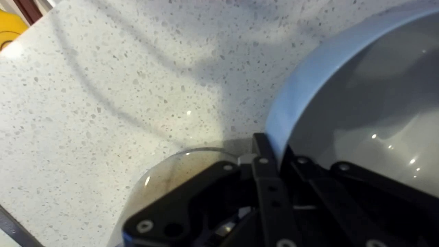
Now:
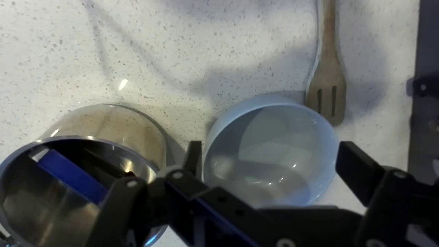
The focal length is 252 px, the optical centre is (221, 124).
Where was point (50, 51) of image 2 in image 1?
[90, 125]
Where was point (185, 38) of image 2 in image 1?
[252, 62]
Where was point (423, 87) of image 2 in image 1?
out of view
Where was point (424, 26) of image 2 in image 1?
out of view
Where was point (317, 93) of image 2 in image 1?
out of view
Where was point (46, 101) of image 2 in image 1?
[99, 182]
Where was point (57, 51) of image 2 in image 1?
[97, 122]
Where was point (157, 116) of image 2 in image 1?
hidden
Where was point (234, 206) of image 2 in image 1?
on the gripper
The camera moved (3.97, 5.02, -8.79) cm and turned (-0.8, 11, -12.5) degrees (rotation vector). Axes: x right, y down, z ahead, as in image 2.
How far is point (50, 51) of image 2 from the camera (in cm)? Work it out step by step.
Match in image 1: (90, 125)
Lens distortion: small
Without the rotation = (90, 125) rotated by (0.8, -11, 12.5) degrees = (25, 83)
Disparity in y = 83 - 51 = 32 px
Pixels from centre = 83 - 124 = -41 px
Depth = (focal length × move down - pixels from centre × move ahead) / disparity = (252 × 5.02 - (-41) × (-8.79)) / 32 = (1265.04 - 360.39) / 32 = 904.65 / 32 = 28.3 cm
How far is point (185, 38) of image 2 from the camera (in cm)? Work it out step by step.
Match in image 1: (252, 62)
Lens distortion: small
Without the rotation = (252, 62) rotated by (0.8, -11, 12.5) degrees = (217, 62)
Disparity in x = 217 - 185 = 32 px
Pixels from centre = 217 - 221 = -4 px
Depth = (focal length × move right - pixels from centre × move ahead) / disparity = (252 × 3.97 - (-4) × (-8.79)) / 32 = (1000.44 - 35.16) / 32 = 965.28 / 32 = 30.2 cm
